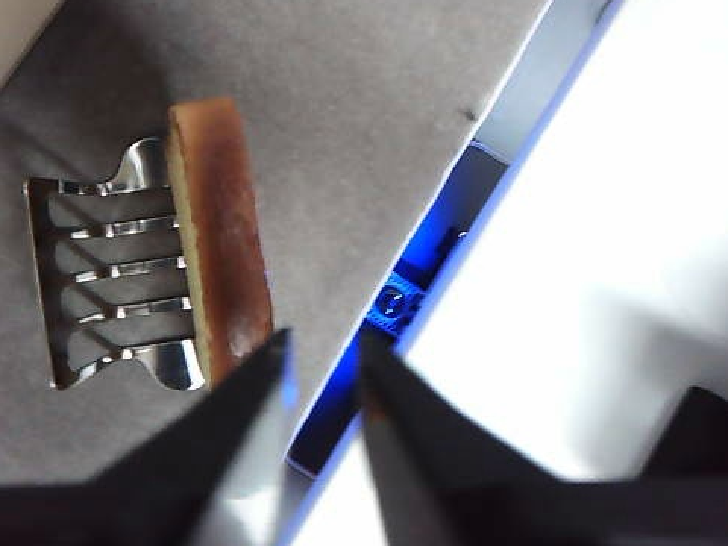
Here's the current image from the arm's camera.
Gripper needs to face the bread at (210,172). What's the shift across and up/down?
1.2 inches left and 0.7 inches up to line up with the bread at (210,172).
